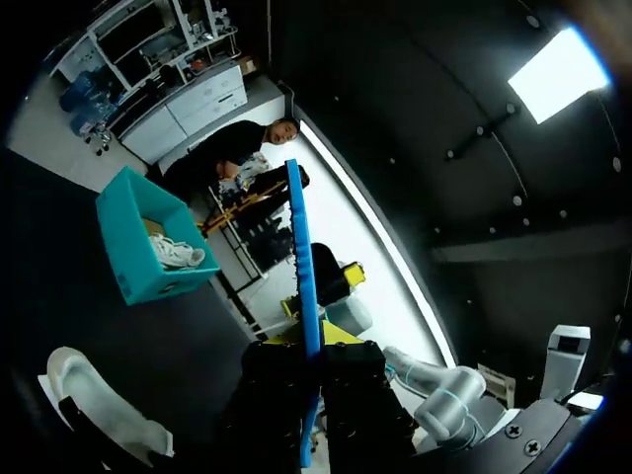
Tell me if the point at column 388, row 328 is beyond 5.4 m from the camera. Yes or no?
no
